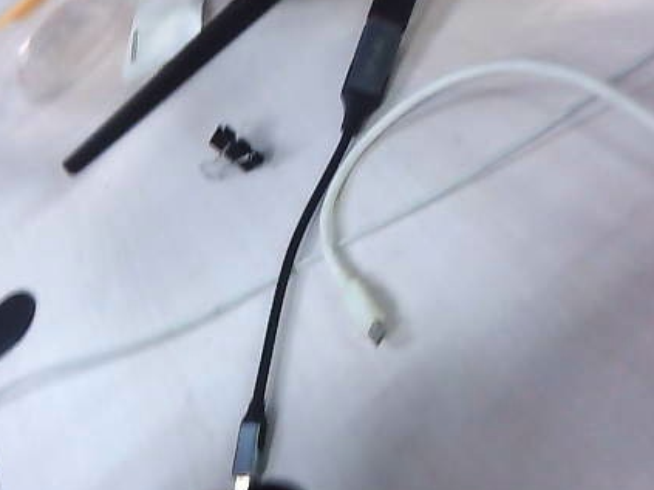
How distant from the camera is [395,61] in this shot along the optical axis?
14.26 inches

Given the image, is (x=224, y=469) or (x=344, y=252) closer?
(x=224, y=469)

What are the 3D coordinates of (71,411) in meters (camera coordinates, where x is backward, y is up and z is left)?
(-0.341, -0.083, 0.126)

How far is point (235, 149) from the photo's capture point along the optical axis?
0.358 m

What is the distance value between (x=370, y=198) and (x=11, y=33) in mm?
273

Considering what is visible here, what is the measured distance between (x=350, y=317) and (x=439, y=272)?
0.041 m

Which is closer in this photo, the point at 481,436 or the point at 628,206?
the point at 481,436

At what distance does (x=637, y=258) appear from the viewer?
0.247 m

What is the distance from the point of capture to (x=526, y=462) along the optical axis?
8.97 inches

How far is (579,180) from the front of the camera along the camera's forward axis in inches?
10.81

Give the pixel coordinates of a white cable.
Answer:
(401, 105)

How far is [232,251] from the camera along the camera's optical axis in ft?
1.136

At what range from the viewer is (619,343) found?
23.4 cm

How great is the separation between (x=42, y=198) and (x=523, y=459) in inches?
14.02

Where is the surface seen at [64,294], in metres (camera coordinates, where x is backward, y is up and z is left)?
(-0.393, -0.028, 0.149)

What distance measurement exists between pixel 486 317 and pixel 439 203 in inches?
2.35

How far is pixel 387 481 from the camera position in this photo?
9.68 inches

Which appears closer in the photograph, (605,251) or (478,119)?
(605,251)

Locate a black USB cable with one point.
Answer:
(291, 252)

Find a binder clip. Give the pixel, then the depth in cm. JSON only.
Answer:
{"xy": [237, 150], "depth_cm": 35.9}
